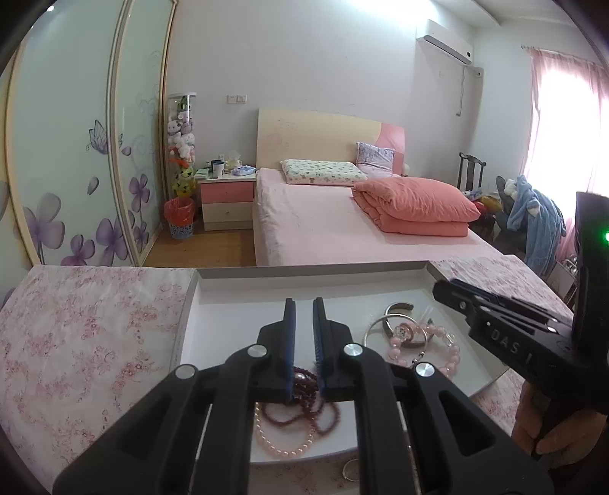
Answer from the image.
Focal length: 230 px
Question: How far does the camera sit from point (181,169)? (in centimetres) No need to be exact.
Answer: The depth is 171 cm.

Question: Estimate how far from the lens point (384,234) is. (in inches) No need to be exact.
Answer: 46 in, roughly.

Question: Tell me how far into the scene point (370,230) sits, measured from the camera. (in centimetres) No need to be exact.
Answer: It's about 118 cm away.

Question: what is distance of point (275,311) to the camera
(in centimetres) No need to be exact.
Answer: Depth: 26 cm.

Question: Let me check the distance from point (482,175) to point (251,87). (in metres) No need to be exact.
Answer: It comes to 2.64 m.

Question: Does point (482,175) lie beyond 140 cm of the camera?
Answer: Yes.

